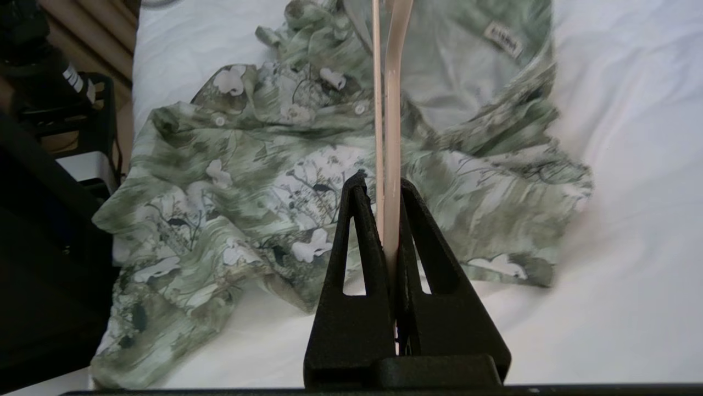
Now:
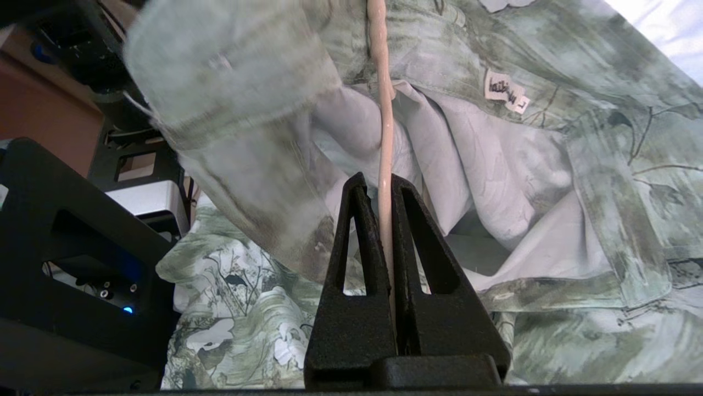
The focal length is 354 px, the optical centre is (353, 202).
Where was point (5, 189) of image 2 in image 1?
out of view
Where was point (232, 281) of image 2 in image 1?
[175, 223]
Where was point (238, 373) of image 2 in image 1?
[190, 286]
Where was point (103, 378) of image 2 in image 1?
[43, 326]
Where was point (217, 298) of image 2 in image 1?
[160, 244]
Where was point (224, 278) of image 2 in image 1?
[167, 221]
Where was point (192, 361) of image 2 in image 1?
[141, 294]
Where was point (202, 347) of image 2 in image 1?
[151, 275]
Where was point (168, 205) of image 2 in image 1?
[99, 174]
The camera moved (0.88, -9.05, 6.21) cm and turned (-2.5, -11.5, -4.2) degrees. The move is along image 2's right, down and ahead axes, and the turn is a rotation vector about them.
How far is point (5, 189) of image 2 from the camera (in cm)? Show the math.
Match in image 1: out of view, so can't triangulate
Estimated depth ≈ 25.1 cm
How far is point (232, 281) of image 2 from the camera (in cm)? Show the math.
Match in image 1: (175, 223)
Lens distortion: small
Corrected for the turn = (175, 223) rotated by (2.5, 11.5, 4.2) degrees = (257, 197)
Shift in y = 197 - 281 = -84 px
Pixels from centre = 197 - 202 = -5 px
Depth = (focal length × move down - pixels from centre × move ahead) / shift = (354 × (-9.05) - (-5) × 6.21) / (-84) = (-3203.7 - (-31.05)) / (-84) = -3172.65 / (-84) = 37.8 cm
